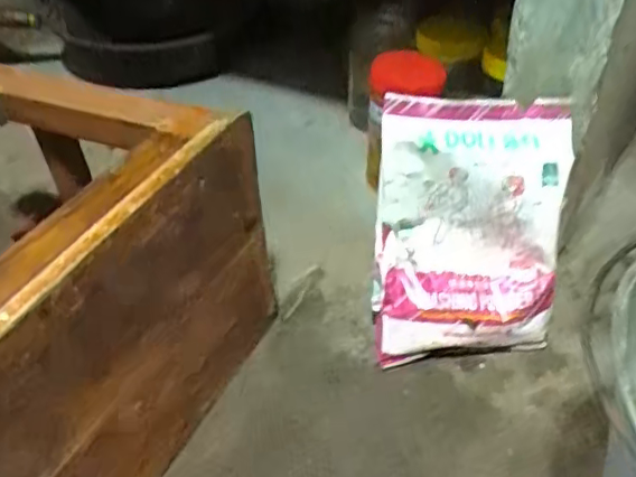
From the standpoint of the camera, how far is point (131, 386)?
44.7 cm

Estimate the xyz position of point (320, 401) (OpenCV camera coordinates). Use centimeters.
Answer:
(0.2, 13.9, 55.7)

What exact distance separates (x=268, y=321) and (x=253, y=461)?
0.428 feet

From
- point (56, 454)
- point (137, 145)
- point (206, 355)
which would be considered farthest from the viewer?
point (206, 355)

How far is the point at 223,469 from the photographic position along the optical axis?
1.690 feet

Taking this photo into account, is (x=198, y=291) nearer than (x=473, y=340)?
Yes

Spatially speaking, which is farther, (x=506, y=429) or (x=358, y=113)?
(x=358, y=113)

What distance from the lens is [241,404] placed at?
557 mm

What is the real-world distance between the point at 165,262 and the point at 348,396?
0.220m

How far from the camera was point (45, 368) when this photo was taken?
0.353 m

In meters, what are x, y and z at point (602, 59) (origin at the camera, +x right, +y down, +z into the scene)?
(0.216, -0.135, 0.495)

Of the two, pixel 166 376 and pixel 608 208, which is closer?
pixel 166 376

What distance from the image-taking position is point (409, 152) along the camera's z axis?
50.7 cm

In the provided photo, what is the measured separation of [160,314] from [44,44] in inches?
27.75

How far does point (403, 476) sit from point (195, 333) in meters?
0.198

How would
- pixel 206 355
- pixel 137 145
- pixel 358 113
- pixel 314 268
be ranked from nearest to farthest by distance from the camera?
pixel 137 145
pixel 206 355
pixel 314 268
pixel 358 113

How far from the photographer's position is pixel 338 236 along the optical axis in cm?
67.4

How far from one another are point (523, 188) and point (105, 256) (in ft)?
1.060

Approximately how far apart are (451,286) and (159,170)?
27.1cm

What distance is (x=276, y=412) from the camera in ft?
1.805

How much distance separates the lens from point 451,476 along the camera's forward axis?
51.2cm

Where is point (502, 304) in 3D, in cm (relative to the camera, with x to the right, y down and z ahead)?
(15.6, 5.5, 55.3)

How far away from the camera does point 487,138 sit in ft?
1.692
